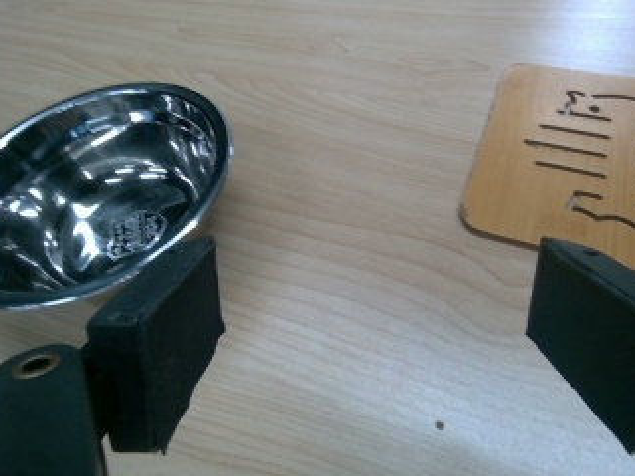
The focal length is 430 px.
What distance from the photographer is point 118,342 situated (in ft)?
0.21

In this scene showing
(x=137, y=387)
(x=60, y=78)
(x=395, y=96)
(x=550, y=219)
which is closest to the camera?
(x=137, y=387)

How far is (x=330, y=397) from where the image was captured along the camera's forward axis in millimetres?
172

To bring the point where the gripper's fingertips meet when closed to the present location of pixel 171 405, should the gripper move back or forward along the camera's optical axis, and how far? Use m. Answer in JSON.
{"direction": "back", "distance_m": 0.038}

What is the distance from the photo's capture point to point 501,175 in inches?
8.70

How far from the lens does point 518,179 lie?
0.713 ft

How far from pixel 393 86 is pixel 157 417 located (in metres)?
0.26

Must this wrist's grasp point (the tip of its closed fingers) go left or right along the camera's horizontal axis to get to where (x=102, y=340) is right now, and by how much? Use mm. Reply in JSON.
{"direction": "left", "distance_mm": 46}

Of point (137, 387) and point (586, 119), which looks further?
point (586, 119)

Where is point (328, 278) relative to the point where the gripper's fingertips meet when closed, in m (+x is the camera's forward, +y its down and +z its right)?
(0.092, 0.013, -0.009)

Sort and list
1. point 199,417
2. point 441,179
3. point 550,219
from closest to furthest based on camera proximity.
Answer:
point 199,417, point 550,219, point 441,179

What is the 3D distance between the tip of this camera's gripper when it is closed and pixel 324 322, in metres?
0.09

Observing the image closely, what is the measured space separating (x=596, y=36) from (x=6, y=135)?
0.36 metres

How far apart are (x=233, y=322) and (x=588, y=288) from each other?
152mm

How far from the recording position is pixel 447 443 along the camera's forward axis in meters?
0.16

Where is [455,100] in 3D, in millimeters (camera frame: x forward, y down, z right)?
(265, -86, 86)

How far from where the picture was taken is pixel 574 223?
19.7 cm

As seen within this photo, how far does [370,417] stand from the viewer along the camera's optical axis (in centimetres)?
16.6

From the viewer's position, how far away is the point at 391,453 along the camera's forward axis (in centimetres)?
15.7

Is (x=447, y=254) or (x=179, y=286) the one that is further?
(x=447, y=254)

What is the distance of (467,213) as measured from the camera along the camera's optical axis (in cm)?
21.0

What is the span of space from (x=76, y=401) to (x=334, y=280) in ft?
0.50

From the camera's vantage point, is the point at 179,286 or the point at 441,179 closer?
the point at 179,286

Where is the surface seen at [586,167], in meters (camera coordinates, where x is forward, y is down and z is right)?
(0.215, -0.036, 0.139)

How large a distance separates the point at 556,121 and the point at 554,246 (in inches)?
7.17

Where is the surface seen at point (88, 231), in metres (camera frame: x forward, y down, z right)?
(0.235, -0.004, -0.122)

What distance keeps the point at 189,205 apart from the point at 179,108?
0.05 metres
